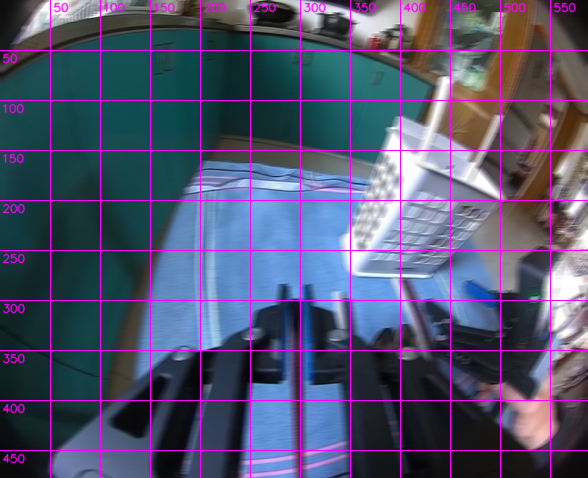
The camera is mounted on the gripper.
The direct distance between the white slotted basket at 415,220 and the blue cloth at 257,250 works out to 16.7cm.
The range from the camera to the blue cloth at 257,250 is 25.0cm.
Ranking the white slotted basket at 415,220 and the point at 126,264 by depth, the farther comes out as the point at 126,264.
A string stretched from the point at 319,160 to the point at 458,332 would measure 137.3cm.
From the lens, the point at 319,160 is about 140.7cm away.
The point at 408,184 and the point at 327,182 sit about 21.0cm from each other.
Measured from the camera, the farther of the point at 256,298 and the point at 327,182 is the point at 327,182.
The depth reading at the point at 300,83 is 111.2cm.
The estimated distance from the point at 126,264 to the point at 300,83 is 124.9cm.
